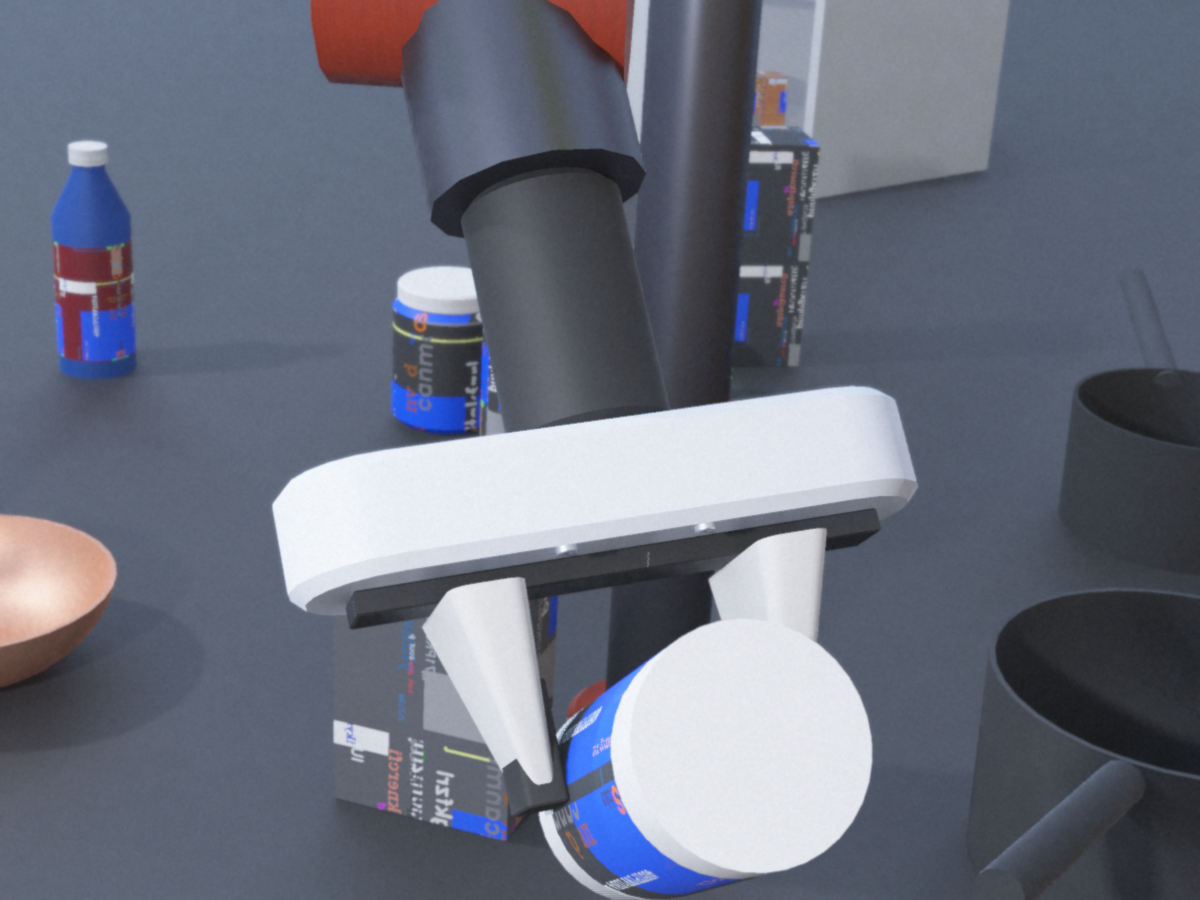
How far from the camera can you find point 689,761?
38.1 centimetres

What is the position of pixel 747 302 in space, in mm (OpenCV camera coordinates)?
(129, -129, 1675)

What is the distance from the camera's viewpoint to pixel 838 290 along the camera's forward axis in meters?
1.926

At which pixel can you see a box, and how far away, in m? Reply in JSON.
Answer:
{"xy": [775, 246], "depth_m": 1.659}

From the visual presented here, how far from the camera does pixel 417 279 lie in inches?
59.31

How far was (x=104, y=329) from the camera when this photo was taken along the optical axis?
1.571 metres

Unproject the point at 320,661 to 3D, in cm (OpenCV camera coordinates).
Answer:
(-17.0, 12.9, 116.5)

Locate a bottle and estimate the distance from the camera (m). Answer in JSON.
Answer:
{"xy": [711, 765], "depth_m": 0.382}

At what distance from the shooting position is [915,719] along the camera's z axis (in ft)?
3.737

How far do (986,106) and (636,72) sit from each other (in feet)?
1.513

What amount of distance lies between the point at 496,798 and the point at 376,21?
591 mm

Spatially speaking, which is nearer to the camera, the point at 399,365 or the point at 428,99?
the point at 428,99

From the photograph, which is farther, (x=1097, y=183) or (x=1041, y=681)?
(x=1097, y=183)

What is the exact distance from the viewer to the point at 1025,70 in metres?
3.085

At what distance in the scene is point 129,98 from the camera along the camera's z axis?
8.365 feet

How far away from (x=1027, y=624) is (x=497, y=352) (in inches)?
25.00

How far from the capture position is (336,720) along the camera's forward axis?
1008 millimetres

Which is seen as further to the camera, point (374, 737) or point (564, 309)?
point (374, 737)

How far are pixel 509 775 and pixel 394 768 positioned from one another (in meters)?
0.581
